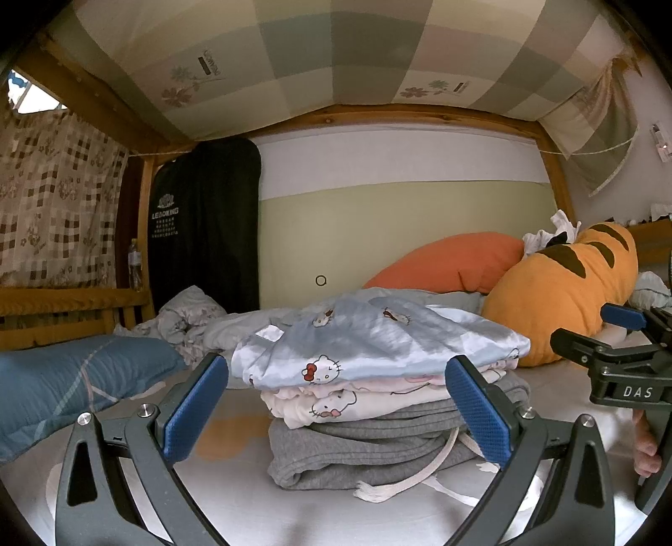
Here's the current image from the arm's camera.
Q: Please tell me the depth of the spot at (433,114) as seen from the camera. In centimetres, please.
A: 88.8 centimetres.
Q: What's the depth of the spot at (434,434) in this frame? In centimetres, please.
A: 20.5 centimetres.
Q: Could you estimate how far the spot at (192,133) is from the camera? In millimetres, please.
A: 766 millimetres.
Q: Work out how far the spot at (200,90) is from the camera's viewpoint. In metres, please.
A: 0.534 metres.
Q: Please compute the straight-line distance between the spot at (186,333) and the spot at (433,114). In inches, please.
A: 50.2 inches.
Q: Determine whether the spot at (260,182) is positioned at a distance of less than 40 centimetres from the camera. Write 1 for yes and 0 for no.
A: 0
